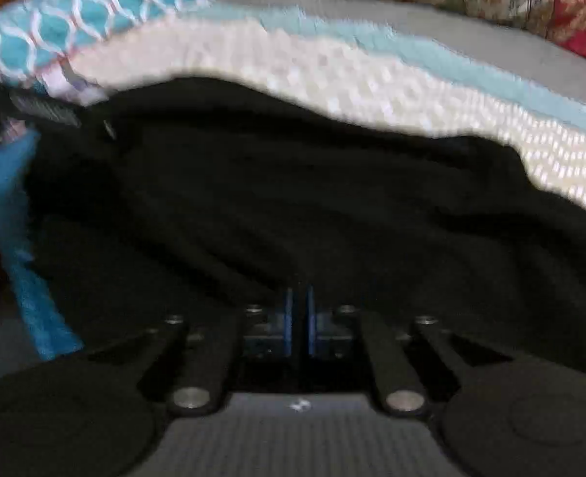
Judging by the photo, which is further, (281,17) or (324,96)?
(281,17)

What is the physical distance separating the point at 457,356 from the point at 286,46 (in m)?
0.56

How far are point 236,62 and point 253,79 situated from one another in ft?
0.25

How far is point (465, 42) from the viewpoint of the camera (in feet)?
1.60

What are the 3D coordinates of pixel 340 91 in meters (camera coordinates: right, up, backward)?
(0.056, 0.173, -0.404)

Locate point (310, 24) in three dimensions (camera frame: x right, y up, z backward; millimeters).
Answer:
(31, 381, -571)

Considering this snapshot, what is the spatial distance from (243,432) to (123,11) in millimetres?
858

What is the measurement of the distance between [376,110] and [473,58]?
0.24 metres

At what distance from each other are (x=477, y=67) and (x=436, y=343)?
50.2 centimetres

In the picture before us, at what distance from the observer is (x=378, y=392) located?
60mm

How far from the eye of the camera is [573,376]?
0.174ft

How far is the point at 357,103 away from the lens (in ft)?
1.26

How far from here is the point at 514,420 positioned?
0.05 m

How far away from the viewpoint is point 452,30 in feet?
1.70

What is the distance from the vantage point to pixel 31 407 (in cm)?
4.7

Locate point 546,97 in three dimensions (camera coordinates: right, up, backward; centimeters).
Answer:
(34.2, 18.2, -37.6)

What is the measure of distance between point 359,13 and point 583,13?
16.52 inches

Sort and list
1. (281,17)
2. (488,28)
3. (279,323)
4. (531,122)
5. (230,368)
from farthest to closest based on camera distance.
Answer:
(281,17), (488,28), (531,122), (279,323), (230,368)

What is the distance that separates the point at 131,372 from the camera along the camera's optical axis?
0.06 m

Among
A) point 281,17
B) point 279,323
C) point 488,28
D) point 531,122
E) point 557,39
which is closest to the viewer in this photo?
point 279,323

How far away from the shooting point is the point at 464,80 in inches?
16.21

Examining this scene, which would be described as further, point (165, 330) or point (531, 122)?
point (531, 122)
